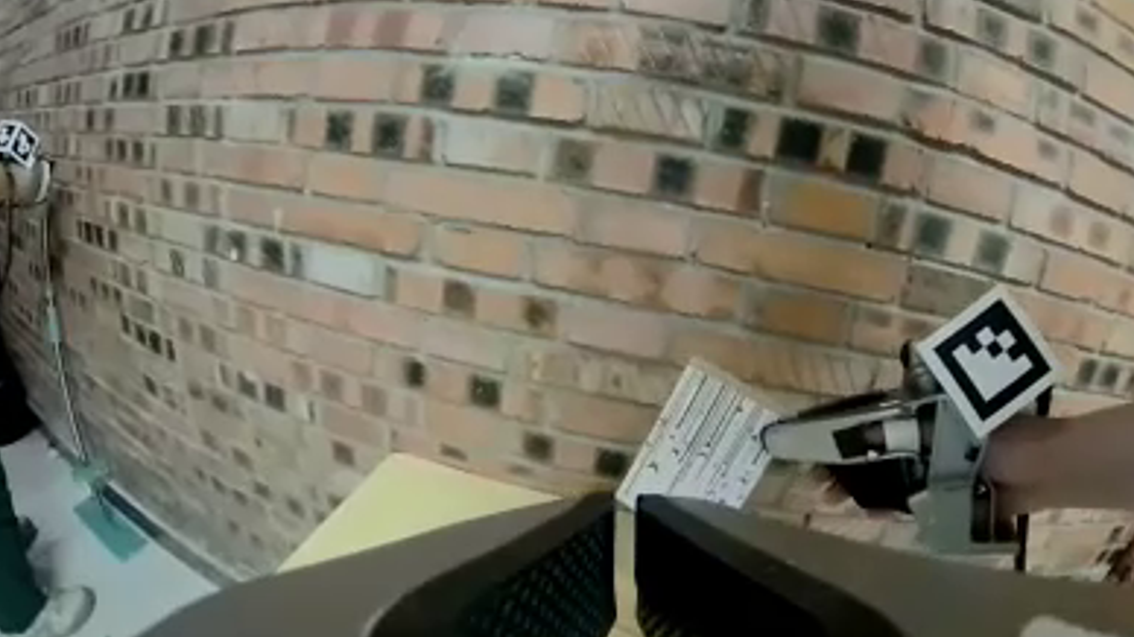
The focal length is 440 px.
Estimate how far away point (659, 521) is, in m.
0.094
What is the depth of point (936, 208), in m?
0.416
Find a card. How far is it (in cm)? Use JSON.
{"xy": [699, 433], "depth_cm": 32.8}
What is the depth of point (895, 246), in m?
0.432
